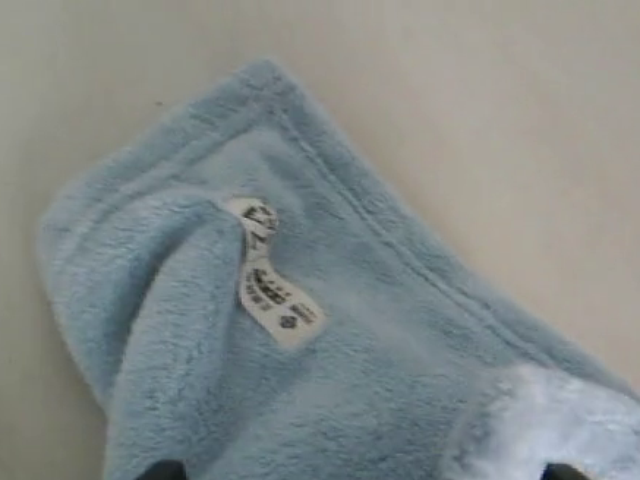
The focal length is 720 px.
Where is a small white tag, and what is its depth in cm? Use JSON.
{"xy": [283, 308], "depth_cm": 24.5}
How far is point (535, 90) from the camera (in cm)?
33.9
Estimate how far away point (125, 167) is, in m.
0.25
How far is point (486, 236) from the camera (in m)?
0.30
